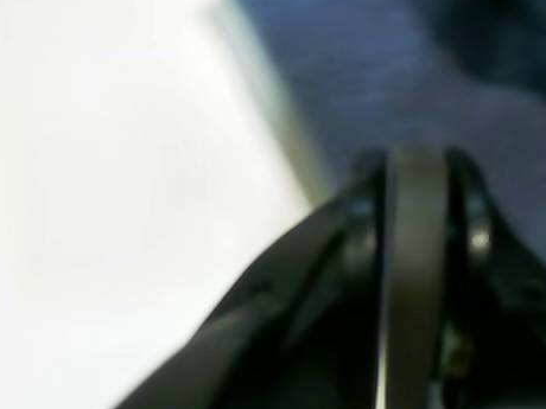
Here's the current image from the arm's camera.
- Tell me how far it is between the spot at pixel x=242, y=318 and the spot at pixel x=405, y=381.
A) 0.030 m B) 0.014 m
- A)
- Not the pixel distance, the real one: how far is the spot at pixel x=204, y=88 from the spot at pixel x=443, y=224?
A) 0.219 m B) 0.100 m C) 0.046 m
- B)
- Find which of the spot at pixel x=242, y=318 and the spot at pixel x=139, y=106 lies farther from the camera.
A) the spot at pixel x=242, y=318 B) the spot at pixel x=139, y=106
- B)
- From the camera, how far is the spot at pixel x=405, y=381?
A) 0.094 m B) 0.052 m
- A)
